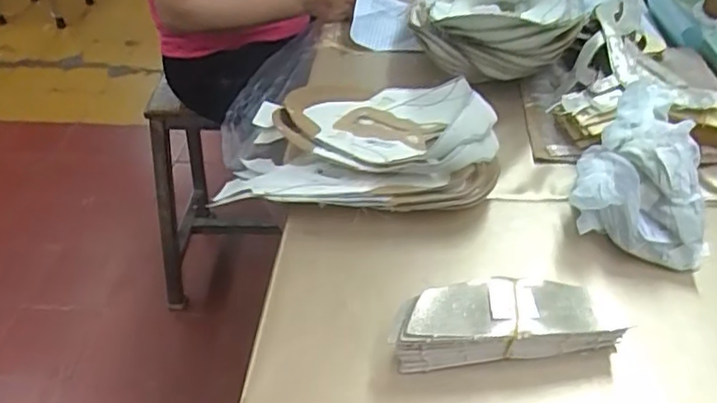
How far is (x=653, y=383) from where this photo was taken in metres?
0.462

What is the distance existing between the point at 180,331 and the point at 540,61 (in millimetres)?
1118

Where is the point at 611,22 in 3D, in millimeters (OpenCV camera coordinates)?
(320, -227, 776)

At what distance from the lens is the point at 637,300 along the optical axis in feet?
1.714

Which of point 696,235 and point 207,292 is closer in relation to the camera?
point 696,235

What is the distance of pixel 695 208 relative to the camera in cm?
51.2

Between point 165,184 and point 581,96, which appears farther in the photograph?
point 165,184

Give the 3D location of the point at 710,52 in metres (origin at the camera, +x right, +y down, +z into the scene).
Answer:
(0.496, -0.210, 0.857)

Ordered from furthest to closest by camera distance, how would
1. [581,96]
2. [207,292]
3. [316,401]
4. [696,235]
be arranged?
[207,292]
[581,96]
[696,235]
[316,401]

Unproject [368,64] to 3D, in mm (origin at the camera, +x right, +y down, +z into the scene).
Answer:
(15, -202, 908)

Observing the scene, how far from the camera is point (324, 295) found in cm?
51.6

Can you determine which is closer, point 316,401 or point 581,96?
point 316,401

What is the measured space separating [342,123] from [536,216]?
0.782 feet

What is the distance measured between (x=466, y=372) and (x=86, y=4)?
8.726 feet

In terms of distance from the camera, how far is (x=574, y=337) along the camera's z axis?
1.470 ft

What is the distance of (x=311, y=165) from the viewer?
2.117ft

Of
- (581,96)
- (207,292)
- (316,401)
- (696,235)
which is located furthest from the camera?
(207,292)

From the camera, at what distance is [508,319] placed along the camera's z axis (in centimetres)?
45.1

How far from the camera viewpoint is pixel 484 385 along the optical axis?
45.6cm

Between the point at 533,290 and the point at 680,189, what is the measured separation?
15.8 cm

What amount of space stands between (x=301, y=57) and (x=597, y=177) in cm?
59.8

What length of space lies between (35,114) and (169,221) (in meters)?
1.047

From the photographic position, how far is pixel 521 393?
0.453 m
